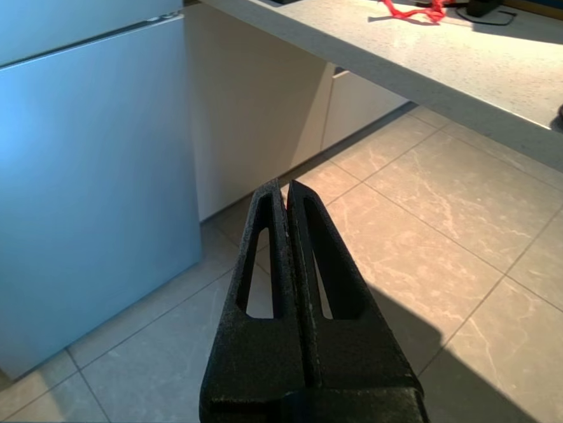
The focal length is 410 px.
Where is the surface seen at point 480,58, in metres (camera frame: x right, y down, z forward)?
(0.279, -0.215, 0.590)

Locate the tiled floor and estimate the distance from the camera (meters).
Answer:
(446, 231), 1.482 meters

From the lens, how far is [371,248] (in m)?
1.402

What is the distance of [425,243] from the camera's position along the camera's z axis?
4.718 feet

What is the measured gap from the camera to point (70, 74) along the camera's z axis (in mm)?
676

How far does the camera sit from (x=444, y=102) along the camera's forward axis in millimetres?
540

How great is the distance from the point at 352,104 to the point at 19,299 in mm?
1257

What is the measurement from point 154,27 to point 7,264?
556 mm

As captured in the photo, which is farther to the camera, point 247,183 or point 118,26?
point 247,183

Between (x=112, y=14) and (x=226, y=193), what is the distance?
718mm

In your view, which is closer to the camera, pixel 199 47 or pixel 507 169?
pixel 199 47

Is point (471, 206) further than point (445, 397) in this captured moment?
Yes

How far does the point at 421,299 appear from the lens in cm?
128.3

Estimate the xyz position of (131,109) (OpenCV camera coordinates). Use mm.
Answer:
(-304, -206, 802)

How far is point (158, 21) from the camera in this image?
2.464 ft

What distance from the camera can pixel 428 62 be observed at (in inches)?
22.47

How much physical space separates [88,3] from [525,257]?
57.89 inches

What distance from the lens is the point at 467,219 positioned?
1.527 meters
